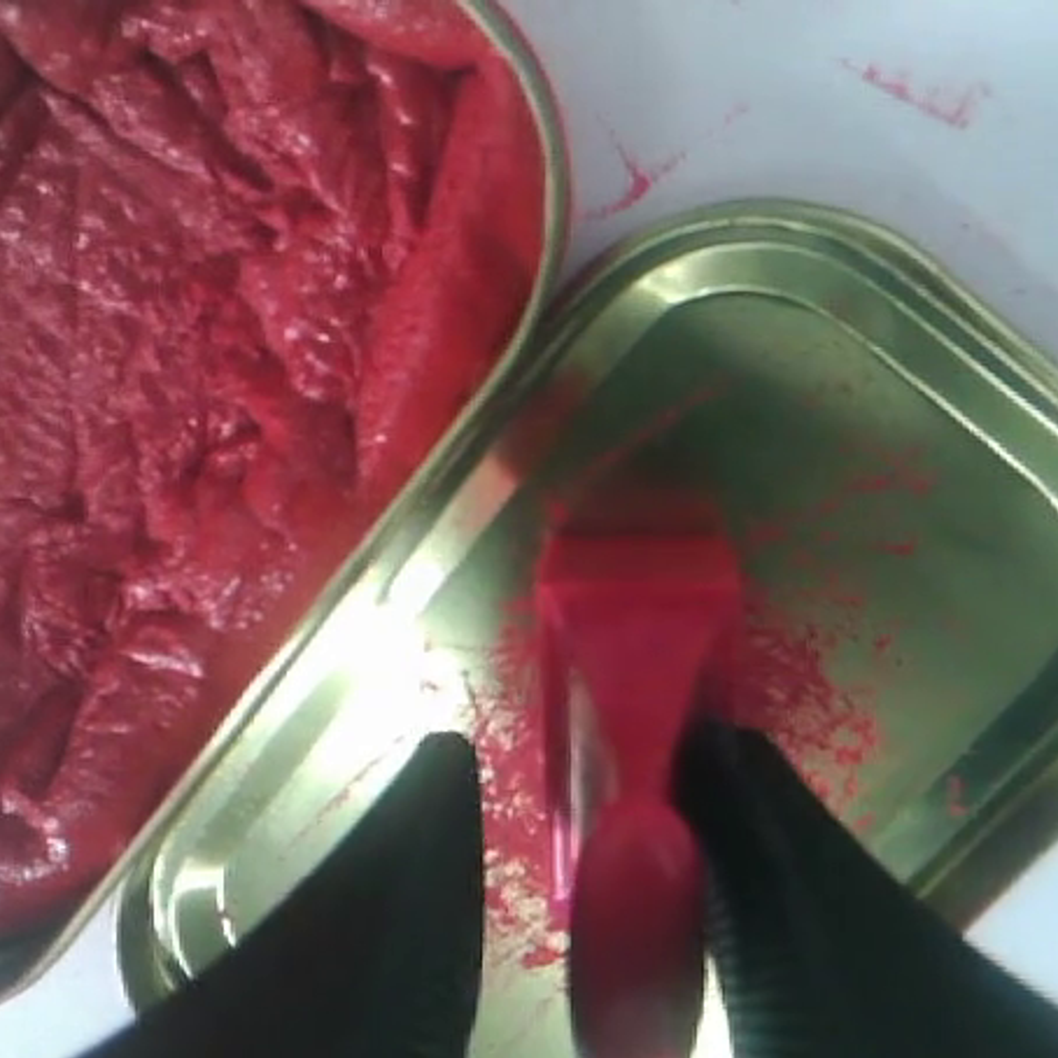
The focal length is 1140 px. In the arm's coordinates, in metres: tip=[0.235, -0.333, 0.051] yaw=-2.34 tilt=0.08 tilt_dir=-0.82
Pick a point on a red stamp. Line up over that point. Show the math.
Red stamp: pixel (630, 676)
Where the gripper would land: (590, 813)
Error right in the image ~ 0.004 m
Error up in the image ~ 0.019 m
Image right, in the arm's axes = (cos(yaw), sin(yaw)) = (cos(-2.34), sin(-2.34)) = (-0.696, -0.718)
Image up, in the arm's axes = (-sin(yaw), cos(yaw)) = (0.718, -0.696)
Move = error right * image right + error up * image up = 0.004 * (-0.696, -0.718) + 0.019 * (0.718, -0.696) = (0.011, -0.016) m
Target = tip + move = (0.235, -0.333) + (0.011, -0.016) = (0.246, -0.349) m
Length of the move = sqrt(0.011**2 + (-0.016)**2) = 0.019 m
Lined up before the move (within 0.02 m)? 0.019 < 0.02, so yes
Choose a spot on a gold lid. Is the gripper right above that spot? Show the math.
Gold lid: pixel (998, 537)
Where the gripper would land: (590, 813)
Error right in the image ~ 0.048 m
Error up in the image ~ 0.023 m
Image right, in the arm's axes = (cos(yaw), sin(yaw)) = (cos(-2.34), sin(-2.34)) = (-0.696, -0.718)
Image up, in the arm's axes = (-sin(yaw), cos(yaw)) = (0.718, -0.696)
Move = error right * image right + error up * image up = 0.048 * (-0.696, -0.718) + 0.023 * (0.718, -0.696) = (-0.017, -0.050) m
Target = tip + move = (0.235, -0.333) + (-0.017, -0.050) = (0.218, -0.383) m
Length of the move = sqrt((-0.017)**2 + (-0.050)**2) = 0.053 m
Lined up (within 0.02 m)? 0.053 >= 0.02, so no
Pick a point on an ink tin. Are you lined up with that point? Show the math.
Ink tin: pixel (544, 189)
Where the gripper would land: (590, 813)
Error right in the image ~ -0.005 m
Error up in the image ~ 0.063 m
Image right, in the arm's axes = (cos(yaw), sin(yaw)) = (cos(-2.34), sin(-2.34)) = (-0.696, -0.718)
Image up, in the arm's axes = (-sin(yaw), cos(yaw)) = (0.718, -0.696)
Move = error right * image right + error up * image up = -0.005 * (-0.696, -0.718) + 0.063 * (0.718, -0.696) = (0.049, -0.040) m
Target = tip + move = (0.235, -0.333) + (0.049, -0.040) = (0.284, -0.373) m
Length of the move = sqrt(0.049**2 + (-0.040)**2) = 0.063 m
Lined up (within 0.02 m)? 0.063 >= 0.02, so no
